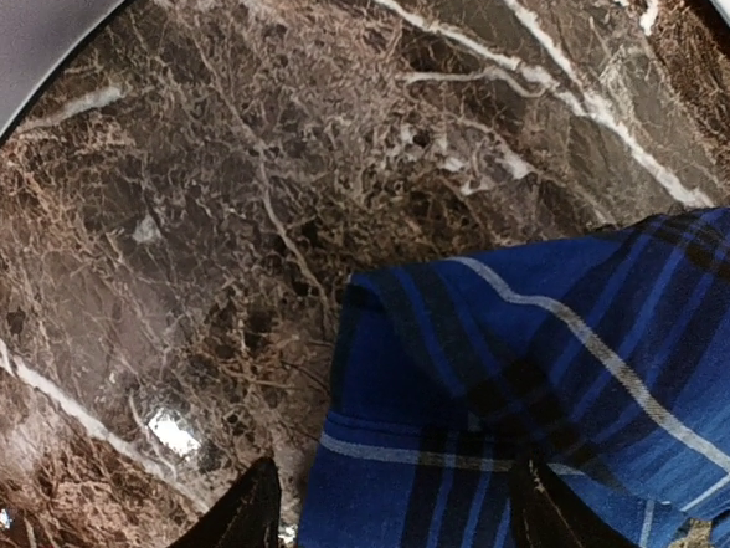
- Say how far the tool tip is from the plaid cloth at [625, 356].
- approx. 59 millimetres
